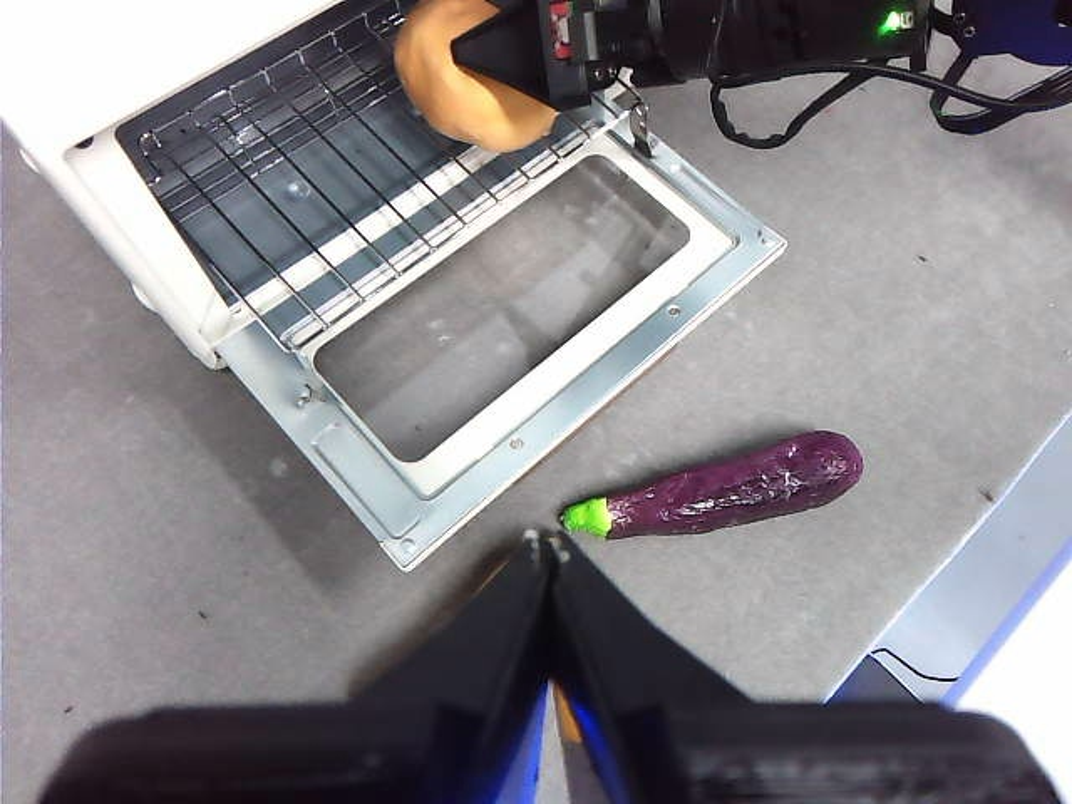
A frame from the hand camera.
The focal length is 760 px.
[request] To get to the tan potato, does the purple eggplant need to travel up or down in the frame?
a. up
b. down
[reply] a. up
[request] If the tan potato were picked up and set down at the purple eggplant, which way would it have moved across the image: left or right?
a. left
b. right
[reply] b. right
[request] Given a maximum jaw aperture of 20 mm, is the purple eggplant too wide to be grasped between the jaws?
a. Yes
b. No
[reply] a. Yes
